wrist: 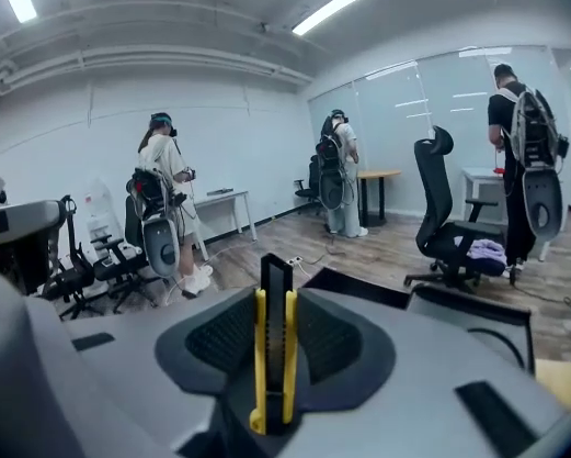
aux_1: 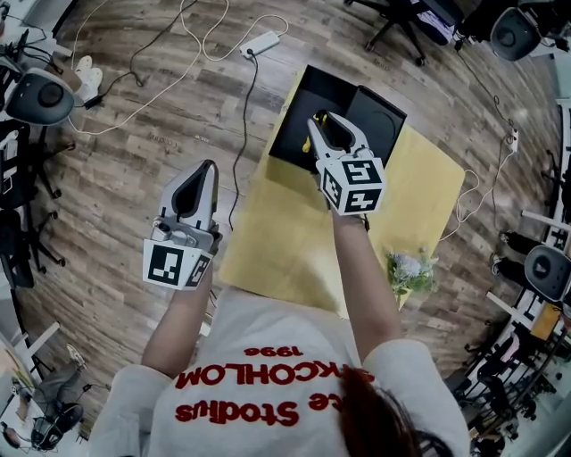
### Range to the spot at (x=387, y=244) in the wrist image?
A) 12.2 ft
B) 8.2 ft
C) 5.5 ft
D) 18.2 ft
C) 5.5 ft

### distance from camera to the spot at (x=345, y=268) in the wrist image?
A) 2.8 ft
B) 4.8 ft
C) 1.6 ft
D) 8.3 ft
B) 4.8 ft

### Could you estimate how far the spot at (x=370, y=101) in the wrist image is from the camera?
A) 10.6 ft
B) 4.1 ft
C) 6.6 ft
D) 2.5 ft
C) 6.6 ft

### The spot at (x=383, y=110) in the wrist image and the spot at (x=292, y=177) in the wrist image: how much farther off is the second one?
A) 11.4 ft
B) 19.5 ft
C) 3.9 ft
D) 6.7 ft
C) 3.9 ft

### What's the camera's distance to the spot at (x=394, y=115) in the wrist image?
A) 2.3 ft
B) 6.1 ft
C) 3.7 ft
B) 6.1 ft

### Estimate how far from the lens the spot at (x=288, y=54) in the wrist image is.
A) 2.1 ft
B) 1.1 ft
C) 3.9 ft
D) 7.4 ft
D) 7.4 ft

